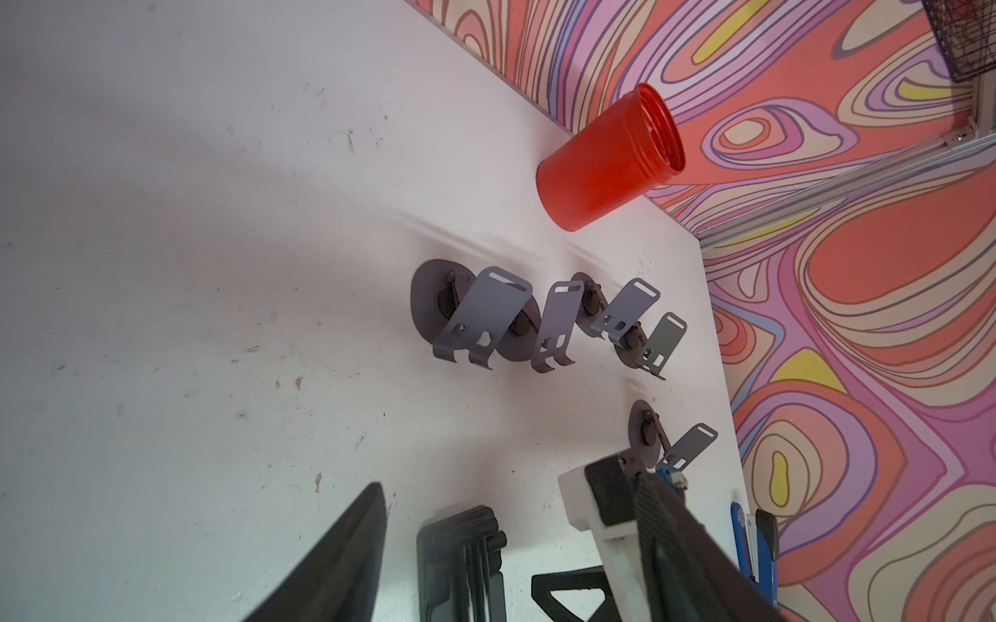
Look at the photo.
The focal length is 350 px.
<question>With the gripper opened to 20 cm, will the red cup fit between the fingers?</question>
<answer>Yes</answer>
<question>Out of the red cup and the white table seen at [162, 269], which is closer in?</question>
<answer>The white table</answer>
<question>The black phone stand seen at [461, 566] to the white table, how far?</question>
<answer>27.2 cm</answer>
